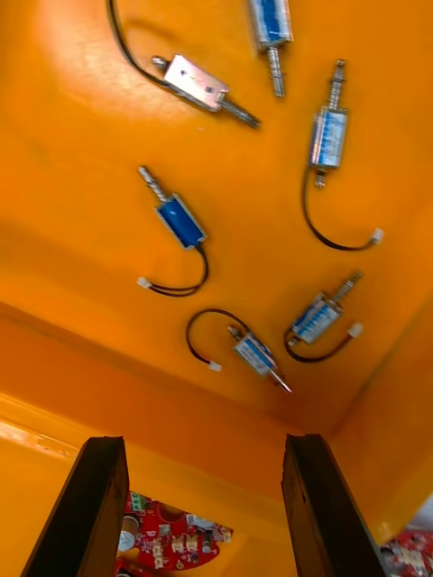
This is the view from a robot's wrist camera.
In terms of distance to the camera, which is greater: the spot at (415, 39) or the spot at (365, 382)?
the spot at (365, 382)
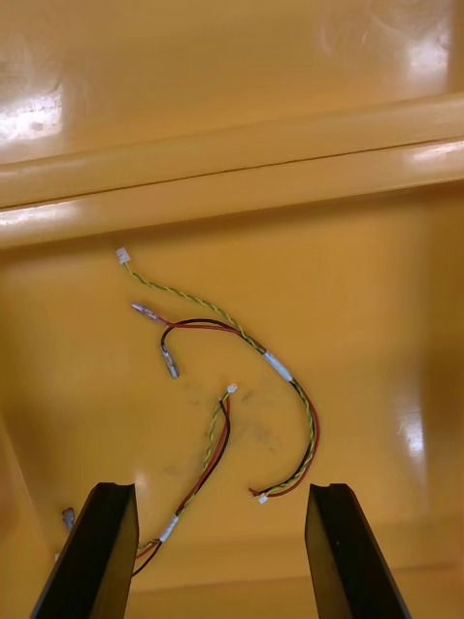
In terms of distance to the camera, which is greater: the spot at (107, 22) or the spot at (49, 264)?
the spot at (49, 264)
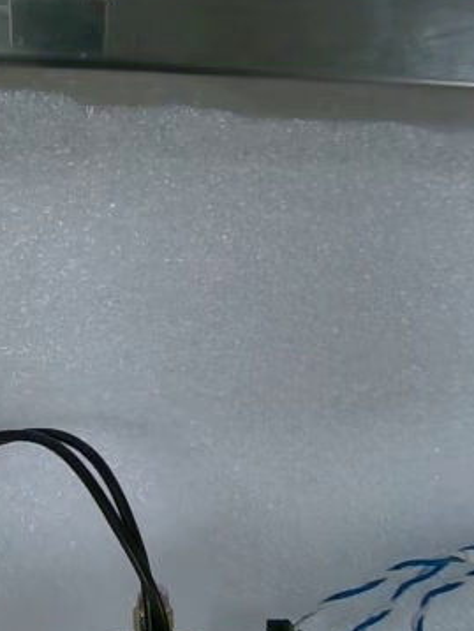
In terms of distance to the camera, which is greater: the spot at (238, 286) or the spot at (244, 2)?
the spot at (238, 286)
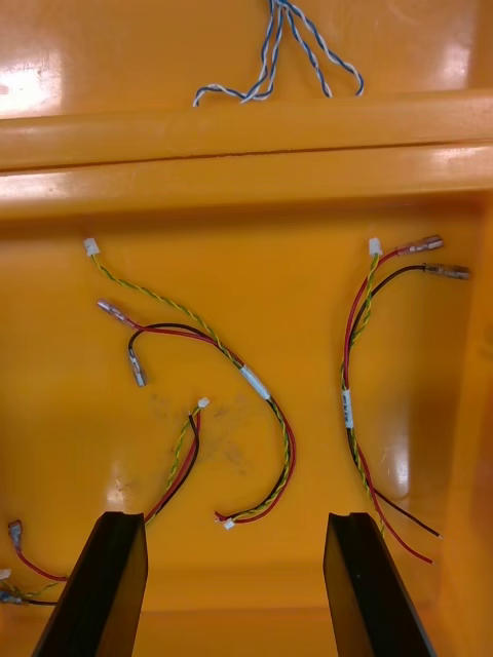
In terms of distance to the camera, which is greater: the spot at (287, 504) or the spot at (82, 49)?
the spot at (287, 504)
